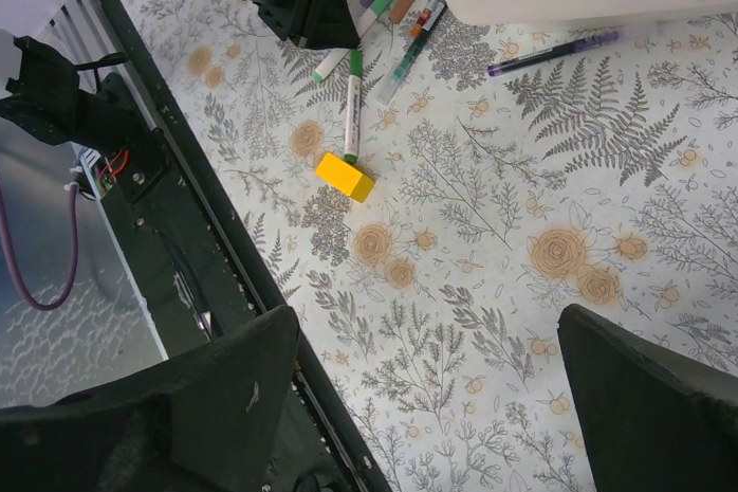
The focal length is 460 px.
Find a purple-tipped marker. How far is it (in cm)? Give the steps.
Pixel: (589, 42)
Edges: (489, 71), (623, 33)
Size in pixels = √((623 − 489)² + (71 − 33)²) = 139 px
Actual size ≈ 11.6 cm
Depth = focal length × actual size / size in pixels = 460 × 11.6 / 139 = 38.4 cm
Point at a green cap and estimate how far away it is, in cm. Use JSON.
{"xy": [355, 57], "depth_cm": 47.4}
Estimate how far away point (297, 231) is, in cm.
47.1
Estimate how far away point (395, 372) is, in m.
0.41
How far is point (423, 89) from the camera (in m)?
0.45
